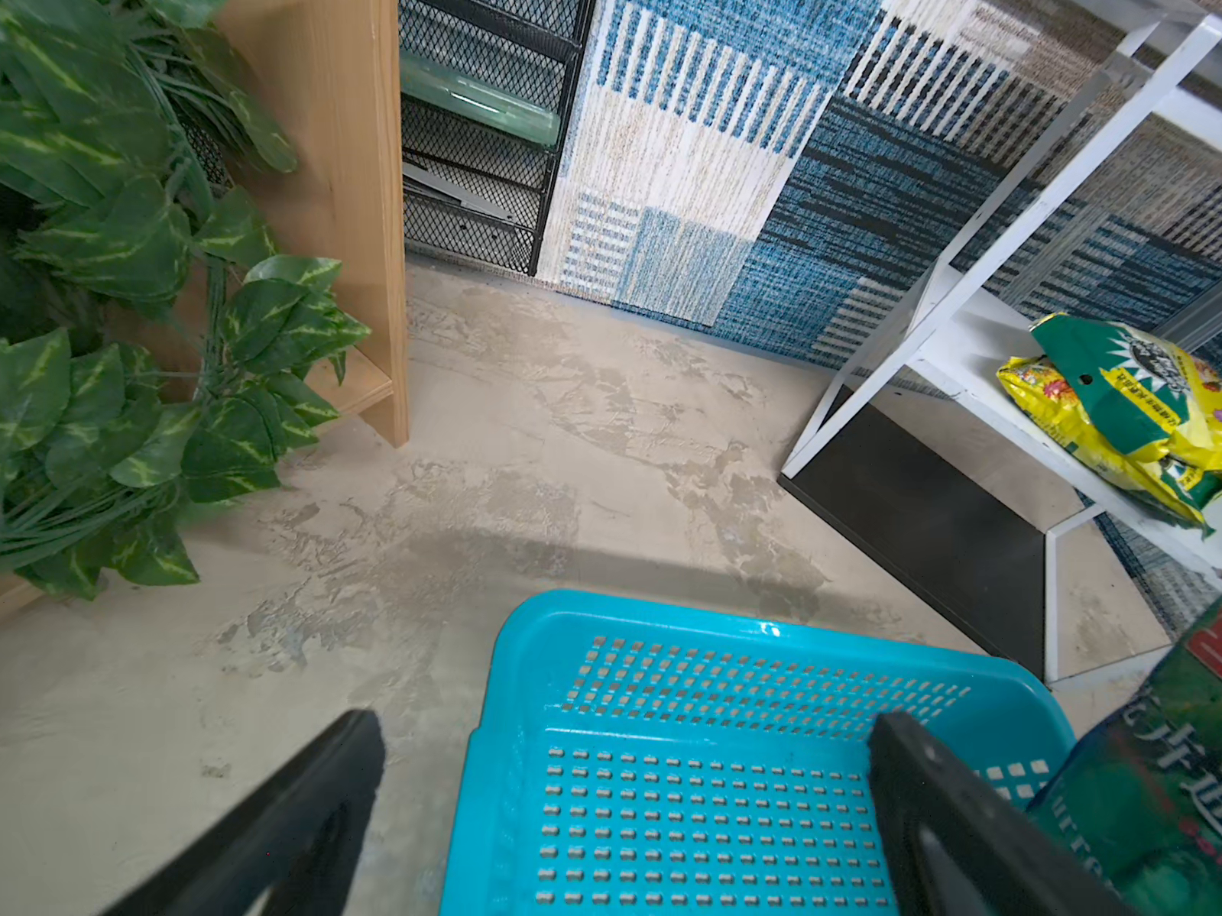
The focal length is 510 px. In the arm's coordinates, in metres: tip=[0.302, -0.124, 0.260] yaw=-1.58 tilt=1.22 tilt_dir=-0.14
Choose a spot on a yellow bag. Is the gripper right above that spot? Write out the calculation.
Yellow bag: at (1167, 485)
Going straight down, the gripper lands at: (504, 842)
Offset right in the picture: about 0.373 m
Offset up in the picture: about 0.172 m
Picture right, in the arm's axes = (cos(yaw), sin(yaw)) = (cos(-1.58), sin(-1.58)) = (-0.009, -1.000)
Picture up, in the arm's axes = (-sin(yaw), cos(yaw)) = (1.000, -0.009)
Move = offset right * picture right + offset up * picture up = 0.373 * (-0.009, -1.000) + 0.172 * (1.000, -0.009) = (0.169, -0.375) m
New position = tip + move = (0.302, -0.124) + (0.169, -0.375) = (0.471, -0.499) m
Length of the move = sqrt(0.169^2 + (-0.375)^2) = 0.411 m
Lined up (within 0.02 m)? 0.411 >= 0.02, so no
